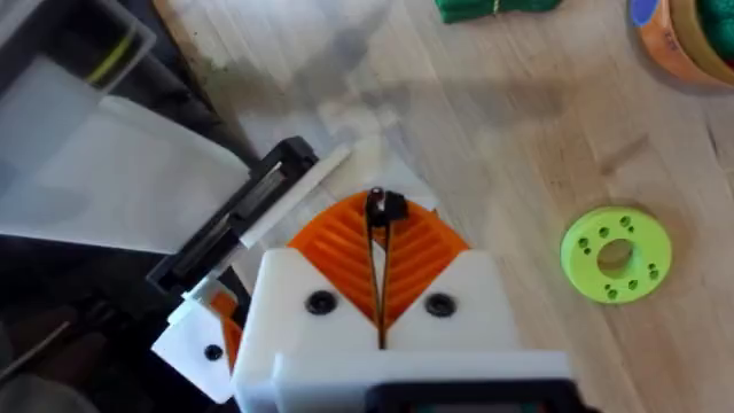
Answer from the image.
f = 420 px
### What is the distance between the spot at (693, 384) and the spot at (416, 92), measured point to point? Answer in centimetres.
Somewhere around 39.1 cm.

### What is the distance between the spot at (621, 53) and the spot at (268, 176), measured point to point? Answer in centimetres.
Somewhere around 31.9 cm.

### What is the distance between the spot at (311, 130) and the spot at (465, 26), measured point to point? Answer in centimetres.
Somewhere around 16.3 cm.

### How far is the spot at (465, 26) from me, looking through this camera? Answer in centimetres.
I'd say 36.2 cm.

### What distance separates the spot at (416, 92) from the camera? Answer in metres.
Around 0.376 m.

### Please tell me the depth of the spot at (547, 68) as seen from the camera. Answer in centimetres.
The depth is 36.3 cm.

